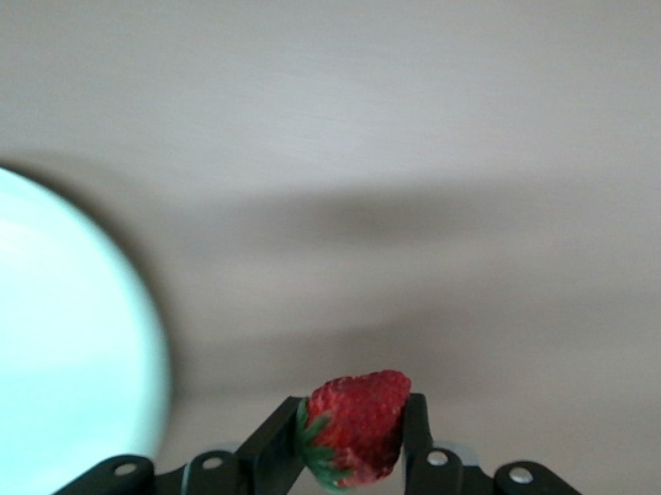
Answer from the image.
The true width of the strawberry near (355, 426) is 3 cm.
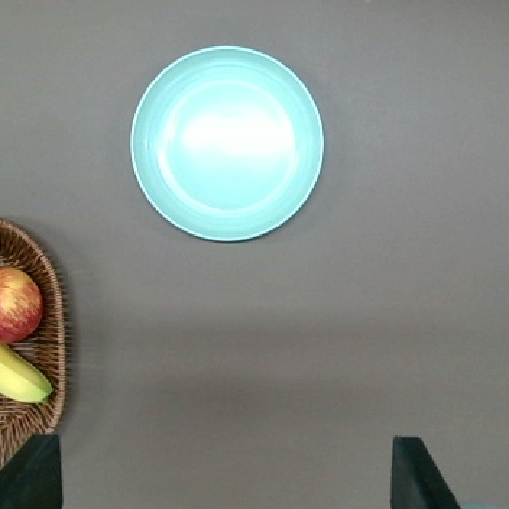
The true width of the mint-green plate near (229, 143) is 20 cm.
